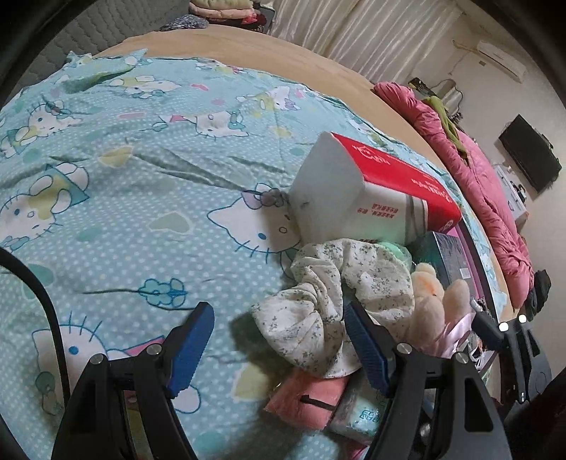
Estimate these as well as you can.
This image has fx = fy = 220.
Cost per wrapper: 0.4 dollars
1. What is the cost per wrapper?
The cost per wrapper is 0.4 dollars.
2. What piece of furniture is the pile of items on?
Bed
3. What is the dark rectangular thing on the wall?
It looks like a wall-mounted TV or screen.
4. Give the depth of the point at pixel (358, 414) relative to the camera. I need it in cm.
9.8 cm.
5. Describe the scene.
A dark two-fingered gripper with blue tips is over a bed with a light blue, cartoon-cat-patterned sheet. Near it is a pile of small items, including a red and white box, a crinkled pale wrapper and a small plush toy. Pink fabric, a curtain and a dark screen on the wall are in the background.
